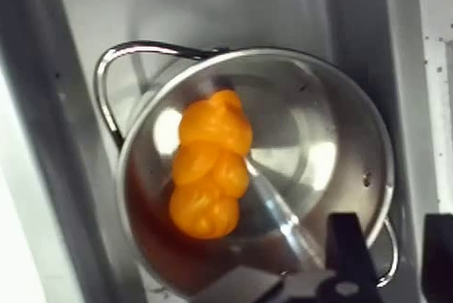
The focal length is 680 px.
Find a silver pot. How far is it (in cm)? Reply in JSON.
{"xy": [320, 157], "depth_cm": 34.7}
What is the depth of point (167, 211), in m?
0.325
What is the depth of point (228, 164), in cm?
31.2
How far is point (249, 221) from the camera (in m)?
0.347
